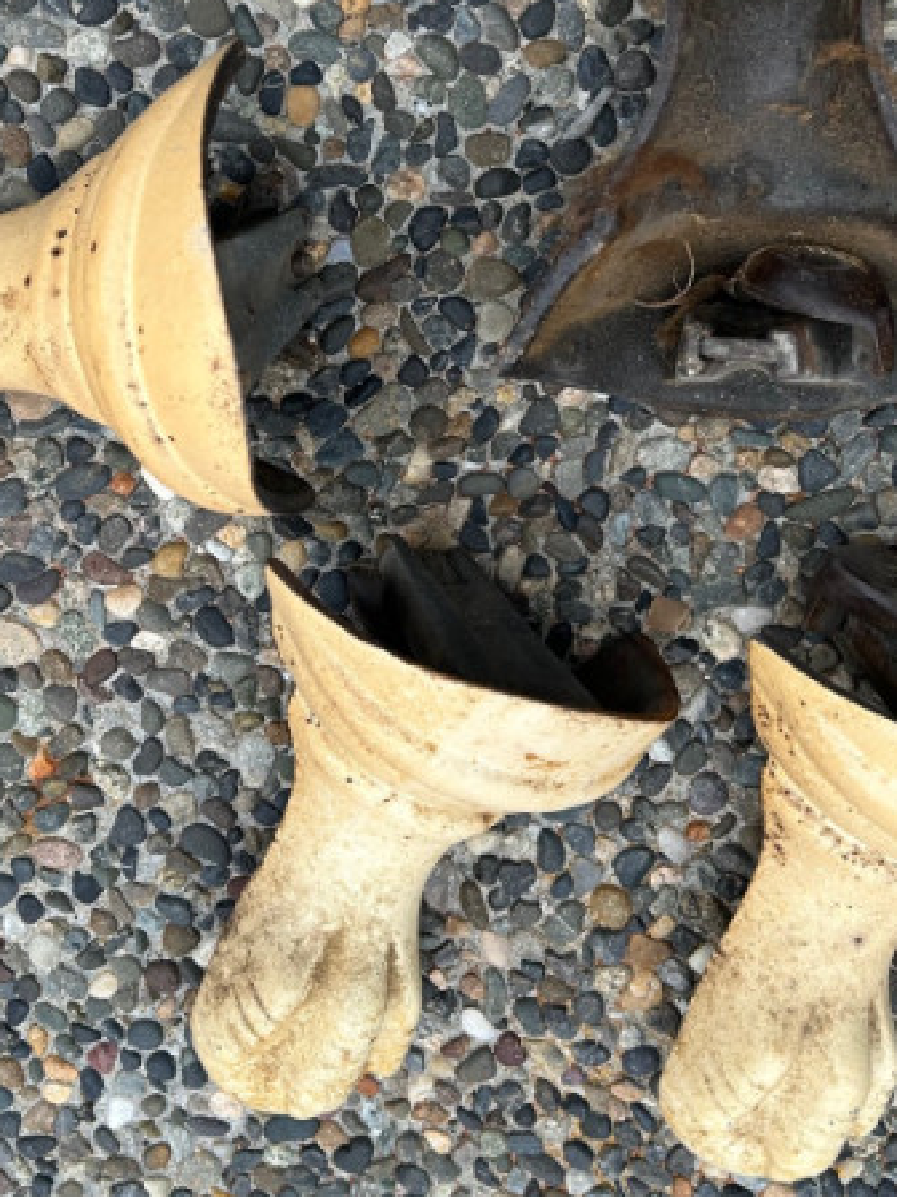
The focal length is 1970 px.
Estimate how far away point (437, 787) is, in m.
0.484
